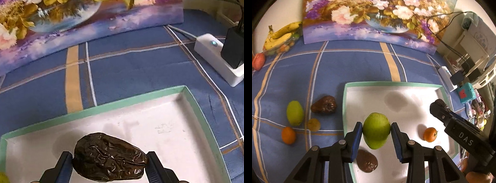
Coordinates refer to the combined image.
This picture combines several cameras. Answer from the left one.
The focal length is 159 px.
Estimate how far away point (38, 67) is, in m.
0.322
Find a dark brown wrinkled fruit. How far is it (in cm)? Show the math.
Position in the image: (98, 153)
Edges: (102, 182), (116, 137)
Apparent size = √((116 - 102)² + (182 - 137)²) = 47 px
True size ≈ 3.1 cm
Depth = focal length · true size / apparent size = 159 · 3.1 / 47 = 10.5 cm
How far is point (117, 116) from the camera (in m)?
0.219
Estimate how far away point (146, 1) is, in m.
0.275
